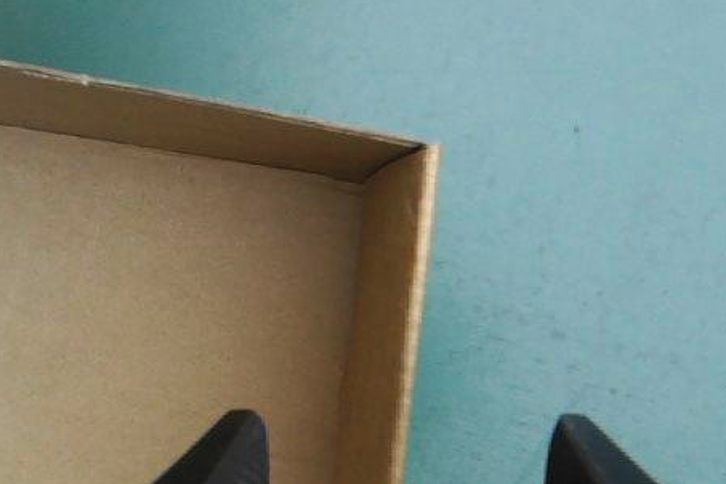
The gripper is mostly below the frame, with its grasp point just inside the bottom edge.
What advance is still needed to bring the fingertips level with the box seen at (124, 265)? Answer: Around 13.0cm.
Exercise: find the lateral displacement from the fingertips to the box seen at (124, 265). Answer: Left 8.8cm.
